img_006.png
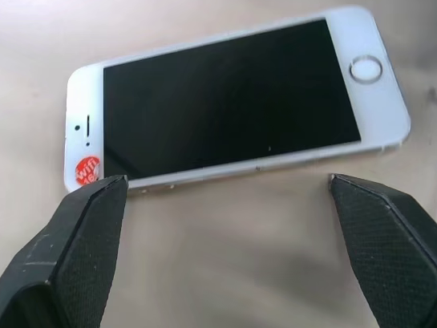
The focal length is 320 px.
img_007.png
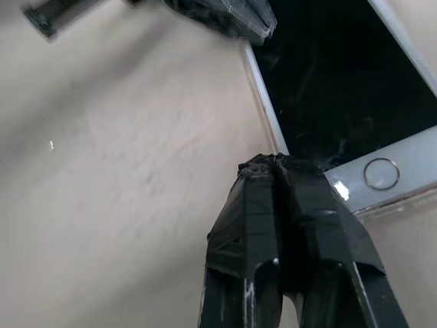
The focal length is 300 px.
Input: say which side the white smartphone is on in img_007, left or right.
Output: Right.
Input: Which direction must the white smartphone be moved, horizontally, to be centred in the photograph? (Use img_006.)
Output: Left.
